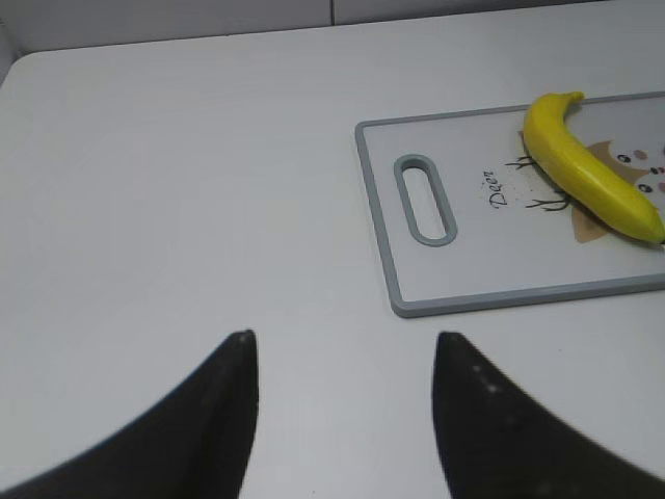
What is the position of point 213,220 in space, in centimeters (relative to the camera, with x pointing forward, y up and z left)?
(44.3, 1.0, 10.3)

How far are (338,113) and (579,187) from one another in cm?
24.4

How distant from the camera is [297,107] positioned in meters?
0.55

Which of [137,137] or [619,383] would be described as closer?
[619,383]

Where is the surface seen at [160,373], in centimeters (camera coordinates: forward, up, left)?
(35.6, -9.8, 11.9)

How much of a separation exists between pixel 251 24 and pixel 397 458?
0.56 m

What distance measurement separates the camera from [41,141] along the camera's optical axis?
0.52 meters

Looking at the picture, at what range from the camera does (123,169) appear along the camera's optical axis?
490mm

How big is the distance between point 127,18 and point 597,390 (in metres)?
0.65

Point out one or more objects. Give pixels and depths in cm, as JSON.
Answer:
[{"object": "board", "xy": [468, 269], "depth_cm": 39.6}]

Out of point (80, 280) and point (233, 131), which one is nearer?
point (80, 280)

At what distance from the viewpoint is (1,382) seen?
35.7 cm

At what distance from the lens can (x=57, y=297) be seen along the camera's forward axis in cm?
40.0

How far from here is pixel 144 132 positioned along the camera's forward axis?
0.53 meters

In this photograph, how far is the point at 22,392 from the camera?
13.85 inches

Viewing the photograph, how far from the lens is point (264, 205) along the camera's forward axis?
453mm

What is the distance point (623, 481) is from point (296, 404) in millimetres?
292

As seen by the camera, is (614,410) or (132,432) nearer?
(132,432)
